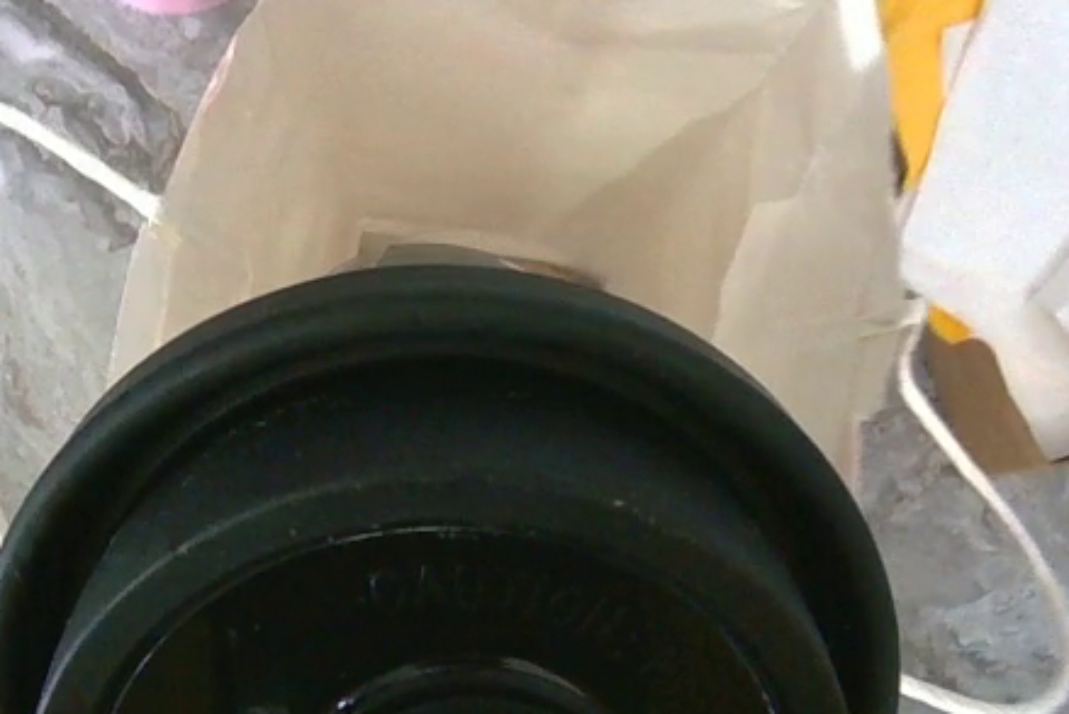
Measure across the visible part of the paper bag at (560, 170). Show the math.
Physical size ≈ 13.6 cm
Edge pixels: (195, 124), (893, 212)
Apparent size = sqrt((893 - 195)^2 + (212 - 124)^2) = 704 px
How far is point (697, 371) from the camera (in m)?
0.079
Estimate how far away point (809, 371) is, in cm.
19.6
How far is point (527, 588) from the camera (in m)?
0.071
